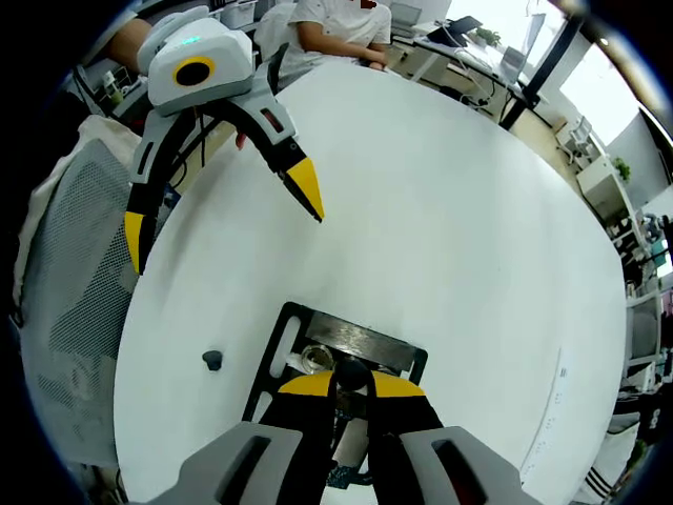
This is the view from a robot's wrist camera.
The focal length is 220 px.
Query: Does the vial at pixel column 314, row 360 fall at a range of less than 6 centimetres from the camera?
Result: No.
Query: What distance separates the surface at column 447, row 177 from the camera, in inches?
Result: ~10 inches.
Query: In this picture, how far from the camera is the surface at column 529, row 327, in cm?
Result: ~21 centimetres.
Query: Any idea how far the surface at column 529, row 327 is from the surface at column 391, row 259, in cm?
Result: ~21 centimetres.
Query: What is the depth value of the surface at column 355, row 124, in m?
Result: ~0.27 metres.
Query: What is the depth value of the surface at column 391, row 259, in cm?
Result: ~22 centimetres.
